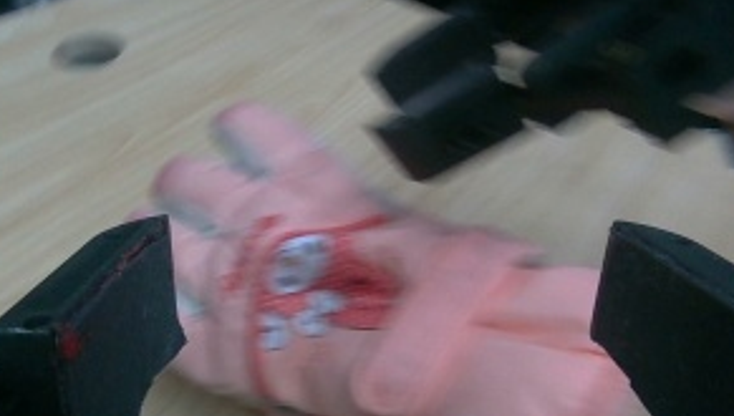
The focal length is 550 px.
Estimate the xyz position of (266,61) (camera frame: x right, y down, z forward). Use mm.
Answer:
(-78, -112, 422)

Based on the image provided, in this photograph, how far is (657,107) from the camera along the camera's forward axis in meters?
0.120

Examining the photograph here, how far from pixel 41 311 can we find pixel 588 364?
14.6cm

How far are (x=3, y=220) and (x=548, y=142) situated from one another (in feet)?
1.122

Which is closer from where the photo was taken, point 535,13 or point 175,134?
point 535,13

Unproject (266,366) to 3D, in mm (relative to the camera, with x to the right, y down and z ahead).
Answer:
(-34, 53, 179)

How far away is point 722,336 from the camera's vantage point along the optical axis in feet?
0.242

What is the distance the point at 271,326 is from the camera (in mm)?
180

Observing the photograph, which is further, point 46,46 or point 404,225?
point 46,46

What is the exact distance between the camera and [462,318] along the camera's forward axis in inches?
6.72

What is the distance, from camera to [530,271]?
0.587ft

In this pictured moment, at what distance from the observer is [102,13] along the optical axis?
44.5cm

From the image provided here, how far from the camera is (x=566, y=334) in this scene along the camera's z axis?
0.167m

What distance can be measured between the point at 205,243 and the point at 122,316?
123mm

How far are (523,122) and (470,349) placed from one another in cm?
6.8

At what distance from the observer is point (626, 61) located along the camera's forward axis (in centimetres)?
12.1

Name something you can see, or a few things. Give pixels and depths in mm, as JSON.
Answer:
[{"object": "pink glove", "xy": [407, 346], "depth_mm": 167}]

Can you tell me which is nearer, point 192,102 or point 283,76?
point 192,102
